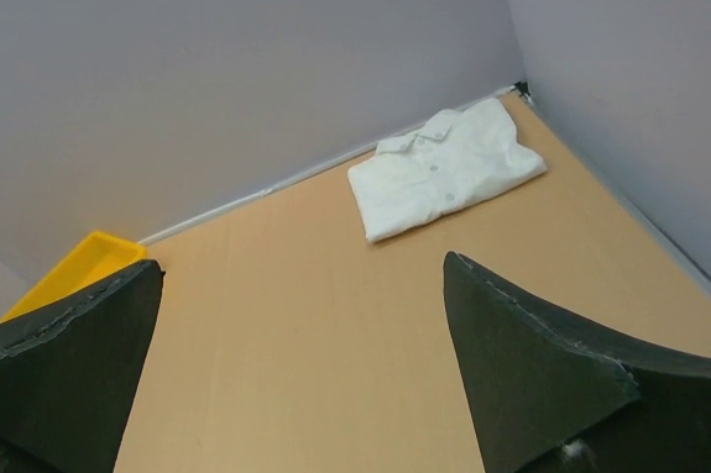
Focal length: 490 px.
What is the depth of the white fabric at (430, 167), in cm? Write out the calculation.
Actual size ≈ 26.7 cm
Endpoints: (356, 197), (516, 134)
Size in pixels = sqrt((516 - 356)^2 + (197 - 134)^2) = 172 px
Depth = focal length * actual size / size in pixels = 490 * 26.7 / 172 = 76.1 cm
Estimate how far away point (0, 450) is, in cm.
7.4
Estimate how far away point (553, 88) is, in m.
0.773
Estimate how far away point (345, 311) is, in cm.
66.7
